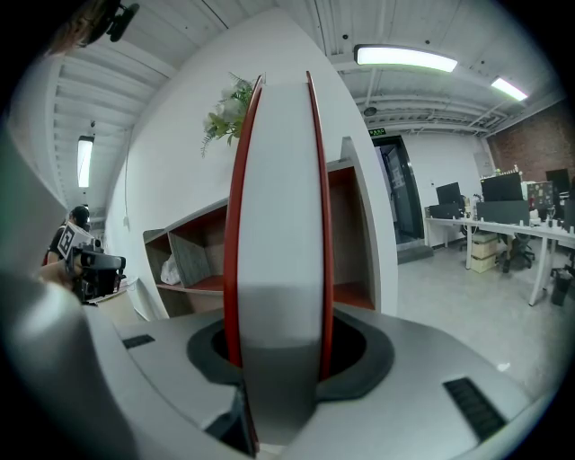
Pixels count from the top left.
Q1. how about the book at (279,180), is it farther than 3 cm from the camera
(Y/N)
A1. Y.

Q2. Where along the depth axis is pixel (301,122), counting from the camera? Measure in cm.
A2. 7.6 cm.

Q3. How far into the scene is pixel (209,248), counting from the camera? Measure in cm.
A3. 49.0 cm.

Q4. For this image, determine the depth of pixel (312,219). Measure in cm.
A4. 6.6 cm.

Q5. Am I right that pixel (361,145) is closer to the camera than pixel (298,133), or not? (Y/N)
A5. N.

